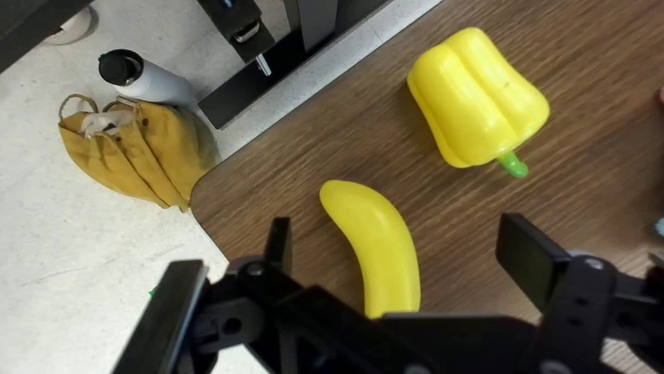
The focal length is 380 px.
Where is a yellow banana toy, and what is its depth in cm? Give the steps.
Position in the image: (386, 243)
Edges: (354, 253), (409, 231)
Size in pixels = √((409 − 354)² + (253 − 231)²) = 59 px
Physical size ≈ 3.0 cm
Depth = focal length × physical size / size in pixels = 380 × 3.0 / 59 = 19.3 cm
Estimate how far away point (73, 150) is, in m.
0.813
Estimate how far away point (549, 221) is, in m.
0.215
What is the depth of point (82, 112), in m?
0.853
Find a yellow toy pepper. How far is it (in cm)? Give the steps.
Position in the image: (476, 99)
Edges: (423, 53), (514, 149)
Size in pixels = √((514 − 423)² + (149 − 53)²) = 132 px
Physical size ≈ 5.8 cm
Depth = focal length × physical size / size in pixels = 380 × 5.8 / 132 = 16.7 cm
